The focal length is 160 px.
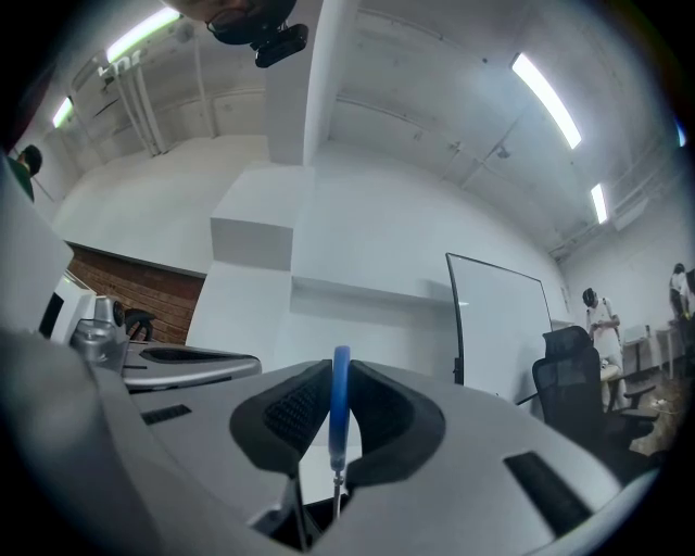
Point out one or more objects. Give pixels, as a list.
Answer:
- scissors [340,404]

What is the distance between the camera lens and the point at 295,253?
76.6 centimetres

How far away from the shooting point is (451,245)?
1132 mm

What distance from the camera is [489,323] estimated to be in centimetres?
70.4

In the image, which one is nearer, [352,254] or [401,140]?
[352,254]

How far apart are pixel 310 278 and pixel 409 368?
75.3 cm

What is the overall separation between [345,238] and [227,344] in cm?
77.5

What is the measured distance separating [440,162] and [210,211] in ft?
7.294

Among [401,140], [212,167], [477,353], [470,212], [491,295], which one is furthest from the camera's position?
[470,212]

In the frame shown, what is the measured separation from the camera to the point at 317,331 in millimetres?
818

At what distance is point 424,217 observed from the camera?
3.879ft

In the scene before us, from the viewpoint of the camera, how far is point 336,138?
4.620 feet

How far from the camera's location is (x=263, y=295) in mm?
660

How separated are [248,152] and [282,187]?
996 millimetres

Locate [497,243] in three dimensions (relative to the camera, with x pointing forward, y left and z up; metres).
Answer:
(1.409, -1.679, 0.399)

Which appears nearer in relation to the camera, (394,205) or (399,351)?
(399,351)

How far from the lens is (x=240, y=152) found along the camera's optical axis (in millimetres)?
1136

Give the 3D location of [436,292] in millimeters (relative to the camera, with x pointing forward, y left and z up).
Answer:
(904, -535, -77)
